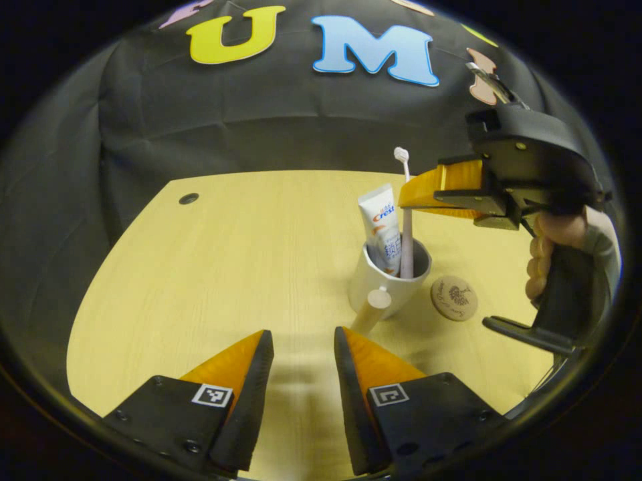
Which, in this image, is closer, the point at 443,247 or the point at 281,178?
the point at 443,247

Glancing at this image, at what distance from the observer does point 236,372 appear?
0.079m

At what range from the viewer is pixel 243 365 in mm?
86

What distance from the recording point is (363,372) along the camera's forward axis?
0.084 meters

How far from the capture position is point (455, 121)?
47.4 centimetres

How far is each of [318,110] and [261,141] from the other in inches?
7.73

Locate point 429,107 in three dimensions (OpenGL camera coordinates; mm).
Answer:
(356, 473, -475)

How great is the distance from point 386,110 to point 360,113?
8.5cm

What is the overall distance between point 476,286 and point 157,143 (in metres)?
0.934

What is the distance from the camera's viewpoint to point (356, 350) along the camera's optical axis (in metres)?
0.108

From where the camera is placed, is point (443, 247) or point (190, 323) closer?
point (190, 323)

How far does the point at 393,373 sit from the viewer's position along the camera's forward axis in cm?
8.1

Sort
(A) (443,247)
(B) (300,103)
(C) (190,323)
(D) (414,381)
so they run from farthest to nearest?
(B) (300,103) → (A) (443,247) → (C) (190,323) → (D) (414,381)

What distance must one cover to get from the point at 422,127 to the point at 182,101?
75.7cm

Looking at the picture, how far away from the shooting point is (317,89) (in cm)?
44.5

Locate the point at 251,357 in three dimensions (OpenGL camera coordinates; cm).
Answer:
(-3.7, -7.4, -9.6)

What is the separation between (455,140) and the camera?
527 mm
